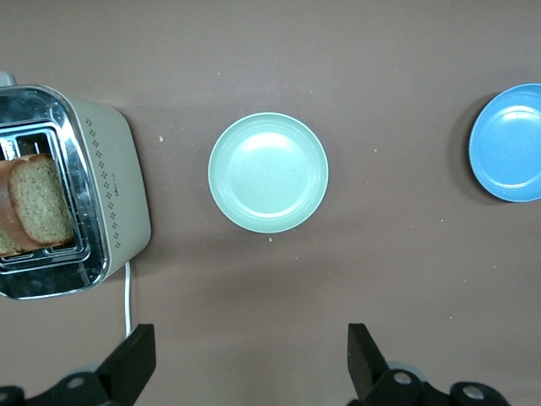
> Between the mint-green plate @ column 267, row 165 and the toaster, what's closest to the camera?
toaster
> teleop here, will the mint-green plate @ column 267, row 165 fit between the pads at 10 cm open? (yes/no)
No.
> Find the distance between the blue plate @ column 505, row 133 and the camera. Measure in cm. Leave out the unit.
56.3
